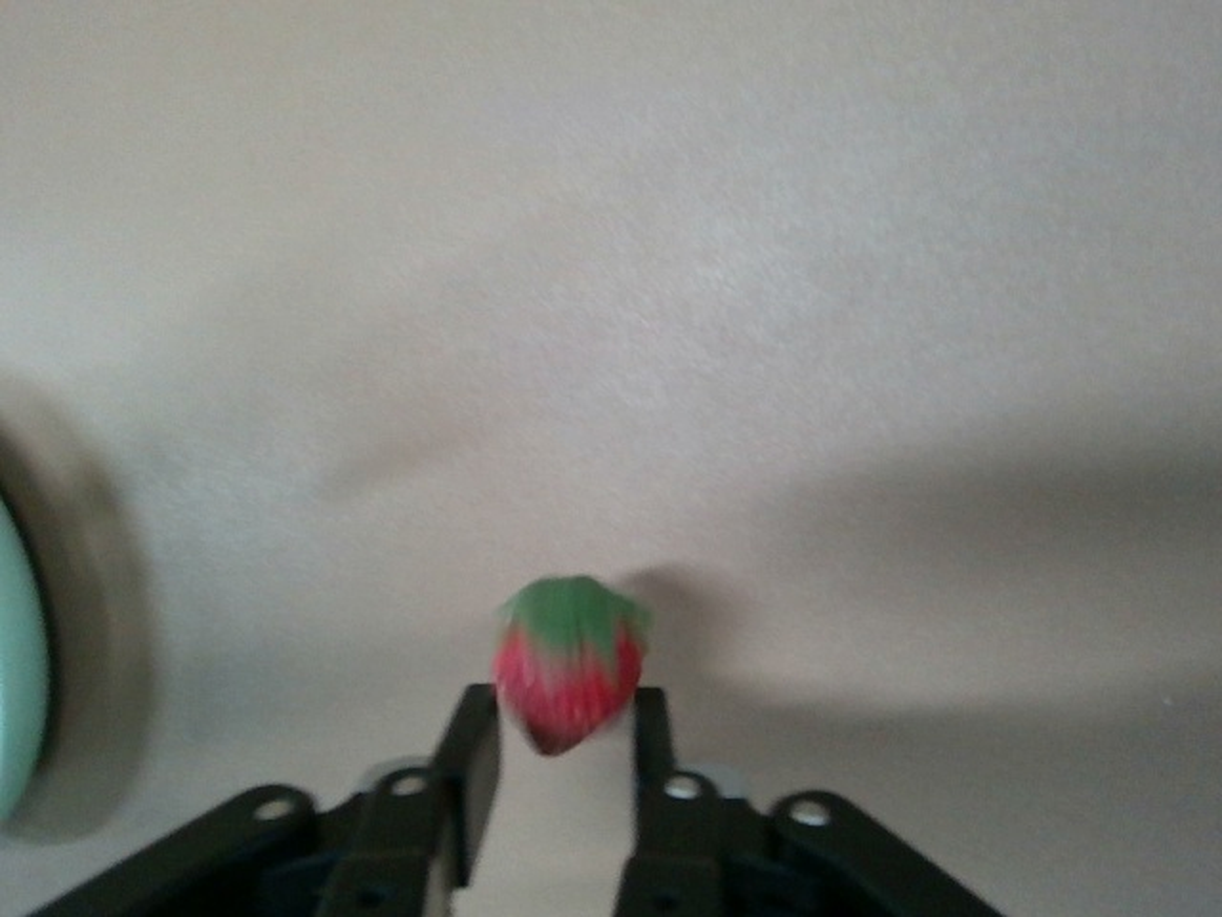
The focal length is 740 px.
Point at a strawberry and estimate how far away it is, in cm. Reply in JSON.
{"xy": [568, 663], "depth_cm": 14.2}
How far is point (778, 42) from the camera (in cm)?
16.2
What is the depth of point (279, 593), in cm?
24.2
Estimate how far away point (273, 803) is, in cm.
11.1
